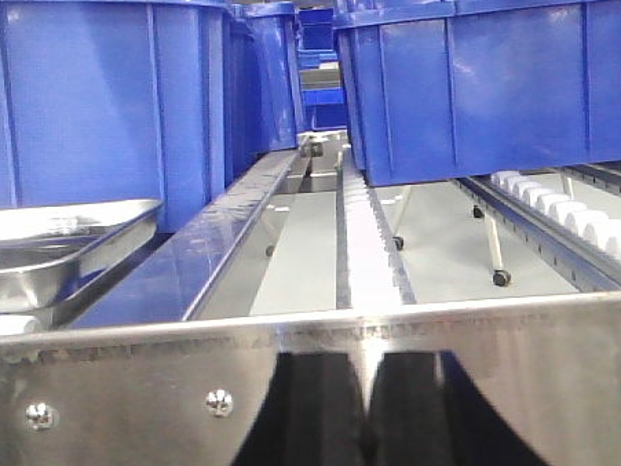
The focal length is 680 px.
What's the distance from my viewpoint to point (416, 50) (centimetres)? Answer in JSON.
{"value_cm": 66.1}
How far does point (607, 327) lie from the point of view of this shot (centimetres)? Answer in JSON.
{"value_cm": 21.6}
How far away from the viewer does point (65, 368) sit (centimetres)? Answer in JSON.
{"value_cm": 22.9}
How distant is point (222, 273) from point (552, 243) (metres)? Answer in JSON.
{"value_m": 0.296}
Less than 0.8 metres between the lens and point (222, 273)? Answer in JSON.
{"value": true}
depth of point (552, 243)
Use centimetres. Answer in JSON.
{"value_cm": 52.7}
